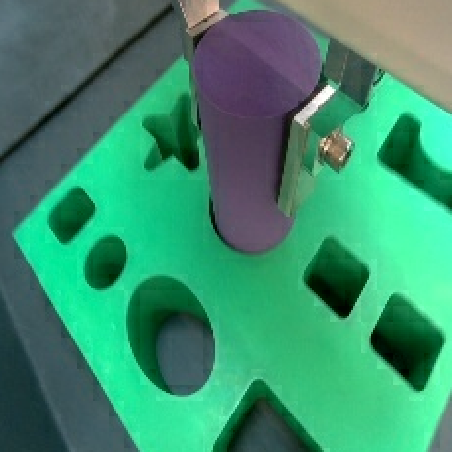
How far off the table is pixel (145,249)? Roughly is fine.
2 inches

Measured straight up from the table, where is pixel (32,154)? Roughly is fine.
0 inches

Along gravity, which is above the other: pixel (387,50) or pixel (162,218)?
Pixel (387,50)

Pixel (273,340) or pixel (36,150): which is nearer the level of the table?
Pixel (36,150)

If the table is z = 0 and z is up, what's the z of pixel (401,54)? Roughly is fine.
6 inches

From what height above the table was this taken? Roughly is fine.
8 inches

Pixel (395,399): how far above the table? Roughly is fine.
2 inches

